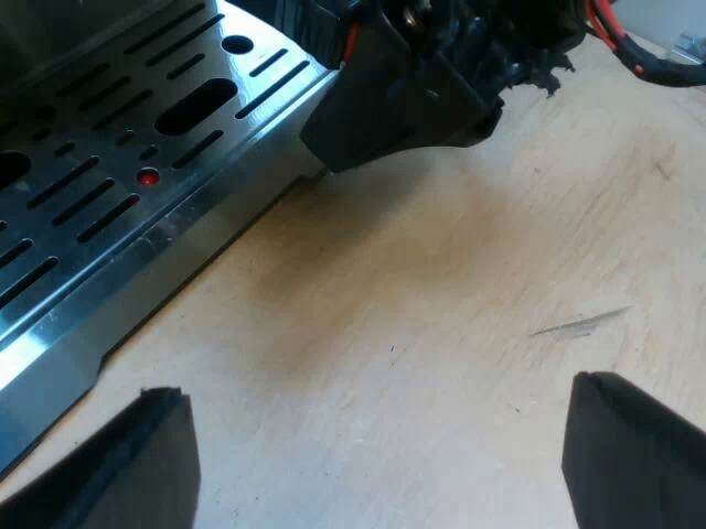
**Question:** Can you estimate how far pixel (235, 369) is from pixel (438, 472)?
[1] 2.8 inches
[2] 7.1 inches
[3] 11.4 inches
[4] 4.4 inches
**Answer:** [4] 4.4 inches

**Question:** Can you estimate how far pixel (19, 254) is from pixel (539, 120)?
[1] 23.6 inches
[2] 14.1 inches
**Answer:** [2] 14.1 inches

**Question:** Can you estimate how far pixel (528, 284) is from pixel (169, 407)?
[1] 6.2 inches
[2] 53.6 inches
[3] 12.7 inches
[4] 26.1 inches
**Answer:** [3] 12.7 inches

**Question:** Judging by depth only, is pixel (19, 254) nearer to the viewer than pixel (539, 120)?
[1] No
[2] Yes
**Answer:** [2] Yes

**Question:** depth of pixel (235, 369)
[1] 13.3 inches
[2] 8.0 inches
**Answer:** [1] 13.3 inches

**Question:** In terms of distance to the camera, which is greater: pixel (438, 472) or pixel (169, 407)?
[1] pixel (169, 407)
[2] pixel (438, 472)
**Answer:** [2] pixel (438, 472)

**Question:** What's the range from the camera to pixel (303, 357)?
[1] 13.7 inches
[2] 22.0 inches
**Answer:** [1] 13.7 inches

**Question:** Estimate depth: pixel (528, 284).
[1] 33.0 inches
[2] 3.6 inches
[3] 7.6 inches
[4] 15.8 inches
**Answer:** [4] 15.8 inches

